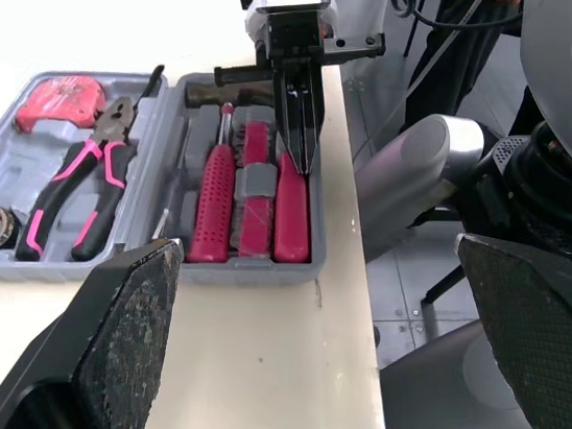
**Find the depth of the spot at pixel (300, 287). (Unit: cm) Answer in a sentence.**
In this image, the depth of the spot at pixel (300, 287) is roughly 24.6 cm.

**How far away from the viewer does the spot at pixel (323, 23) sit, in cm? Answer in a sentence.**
Along the camera's viewing axis, the spot at pixel (323, 23) is 25.2 cm out.

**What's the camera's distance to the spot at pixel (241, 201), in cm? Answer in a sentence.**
Looking through the camera, the spot at pixel (241, 201) is about 27.0 cm away.

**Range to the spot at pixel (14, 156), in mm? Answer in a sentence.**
Along the camera's viewing axis, the spot at pixel (14, 156) is 289 mm out.

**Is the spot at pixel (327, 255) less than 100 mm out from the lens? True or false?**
false

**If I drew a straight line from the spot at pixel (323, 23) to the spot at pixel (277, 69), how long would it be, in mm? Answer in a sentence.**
The actual distance between the spot at pixel (323, 23) and the spot at pixel (277, 69) is close to 40 mm.

